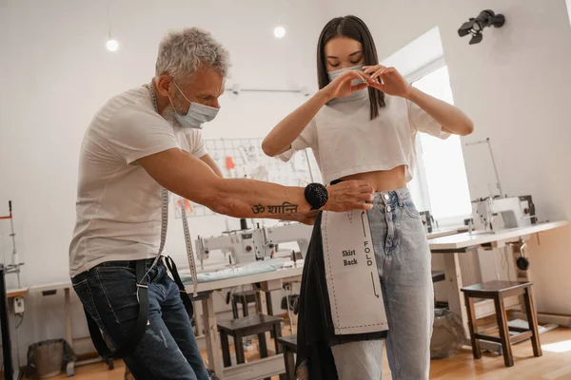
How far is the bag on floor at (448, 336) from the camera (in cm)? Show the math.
Opposite edges: (444, 308), (444, 358)
Actual span ~ 34.5 cm
Apparent span = 358 - 308 = 50 px
Focal length ~ 490 px
Depth = focal length * actual span / apparent span = 490 * 34.5 / 50 = 338.1 cm
